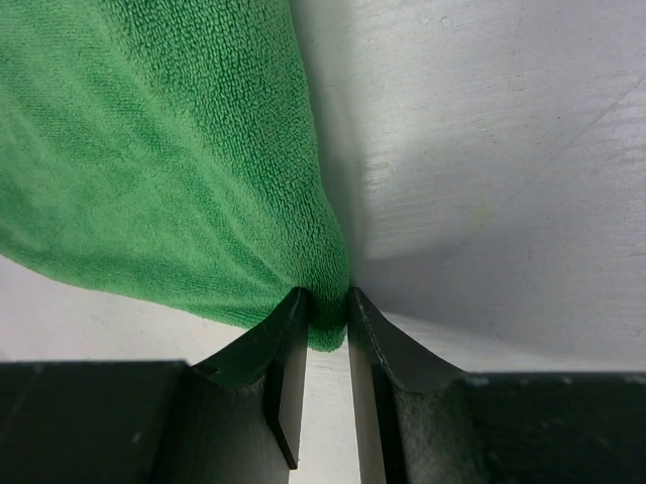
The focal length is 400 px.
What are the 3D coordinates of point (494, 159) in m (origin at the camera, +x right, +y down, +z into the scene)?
(0.043, -0.024, 0.105)

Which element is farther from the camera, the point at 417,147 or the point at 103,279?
the point at 103,279

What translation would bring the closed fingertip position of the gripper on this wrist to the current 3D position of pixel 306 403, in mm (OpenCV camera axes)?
(-12, 64, 60)

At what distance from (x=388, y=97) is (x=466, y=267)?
57 mm

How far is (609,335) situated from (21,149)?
24.6 cm

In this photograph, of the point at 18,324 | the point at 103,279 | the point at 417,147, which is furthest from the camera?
the point at 18,324

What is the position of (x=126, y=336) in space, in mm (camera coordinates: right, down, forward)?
(-138, 59, 266)

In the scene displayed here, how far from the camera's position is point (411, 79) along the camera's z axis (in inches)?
4.09

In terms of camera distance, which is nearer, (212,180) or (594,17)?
(594,17)

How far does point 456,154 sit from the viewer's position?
0.109 meters

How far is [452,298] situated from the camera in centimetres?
13.4

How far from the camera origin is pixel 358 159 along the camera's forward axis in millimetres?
123

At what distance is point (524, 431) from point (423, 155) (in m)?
0.093

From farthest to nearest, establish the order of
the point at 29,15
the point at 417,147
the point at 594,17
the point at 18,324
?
the point at 18,324
the point at 29,15
the point at 417,147
the point at 594,17

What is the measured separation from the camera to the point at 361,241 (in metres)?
0.138

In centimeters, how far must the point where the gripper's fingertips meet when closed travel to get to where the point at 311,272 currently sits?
1.6

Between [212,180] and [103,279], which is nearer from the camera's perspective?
[212,180]

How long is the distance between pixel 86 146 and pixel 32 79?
31mm

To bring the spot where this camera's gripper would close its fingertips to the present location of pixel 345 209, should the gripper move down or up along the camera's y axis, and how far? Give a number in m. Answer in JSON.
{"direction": "up", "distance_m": 0.031}

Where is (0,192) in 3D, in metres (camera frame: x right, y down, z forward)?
(-0.178, -0.030, 0.211)

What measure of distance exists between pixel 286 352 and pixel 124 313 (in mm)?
200

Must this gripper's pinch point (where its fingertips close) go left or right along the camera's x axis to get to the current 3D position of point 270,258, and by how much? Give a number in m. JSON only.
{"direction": "left", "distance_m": 0.020}

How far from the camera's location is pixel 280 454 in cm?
8.4

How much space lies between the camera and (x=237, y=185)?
0.428ft

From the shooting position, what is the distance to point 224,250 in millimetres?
156

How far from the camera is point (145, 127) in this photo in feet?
0.470

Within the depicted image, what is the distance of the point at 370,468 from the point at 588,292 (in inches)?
3.10
